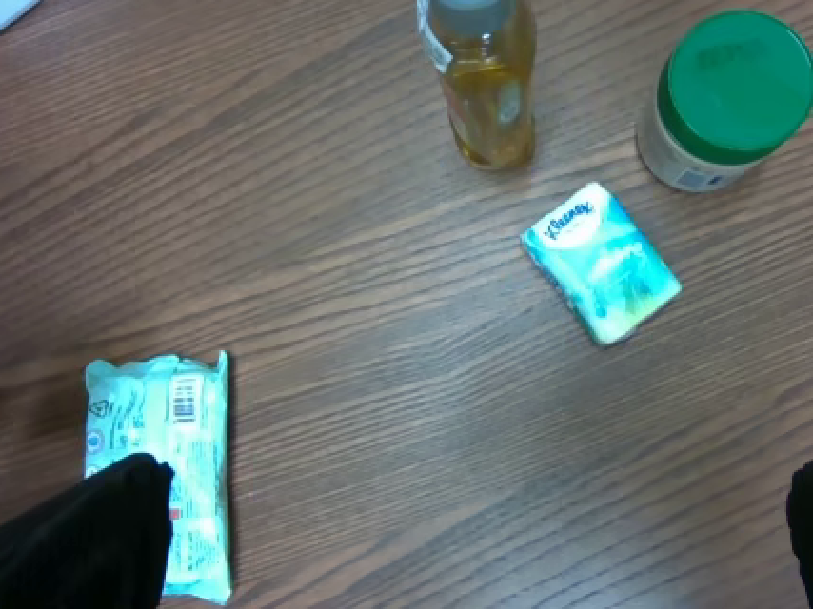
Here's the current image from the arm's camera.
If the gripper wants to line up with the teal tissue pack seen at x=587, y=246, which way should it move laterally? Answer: right
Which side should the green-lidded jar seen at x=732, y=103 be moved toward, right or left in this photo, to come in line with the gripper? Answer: left
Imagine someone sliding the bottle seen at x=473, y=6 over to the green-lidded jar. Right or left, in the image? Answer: right
